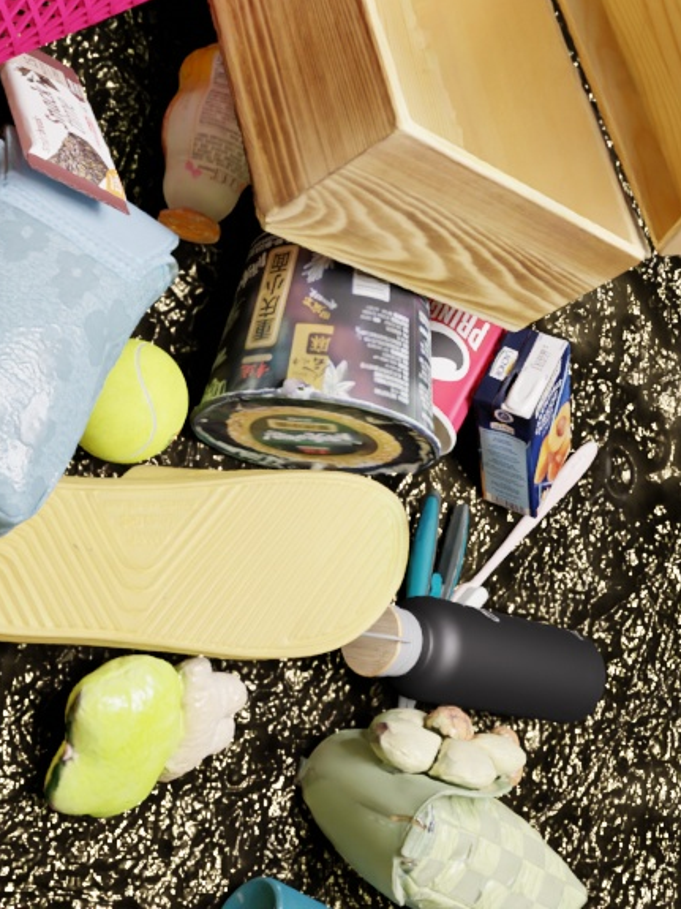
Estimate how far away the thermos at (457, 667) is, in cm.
87.8
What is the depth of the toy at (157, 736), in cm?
75.8
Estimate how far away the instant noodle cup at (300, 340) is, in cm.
80.8
